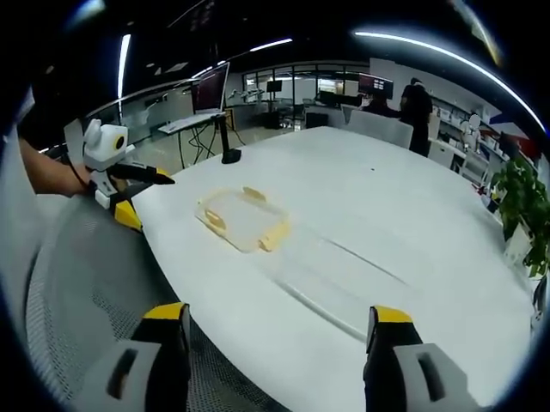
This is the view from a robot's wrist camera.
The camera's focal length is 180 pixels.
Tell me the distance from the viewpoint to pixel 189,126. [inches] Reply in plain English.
Maybe 23.3 in.
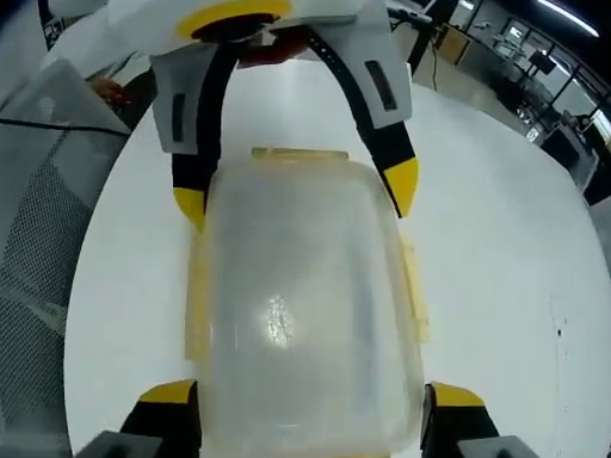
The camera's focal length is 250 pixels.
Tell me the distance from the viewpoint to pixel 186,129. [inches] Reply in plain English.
Maybe 4.6 in.
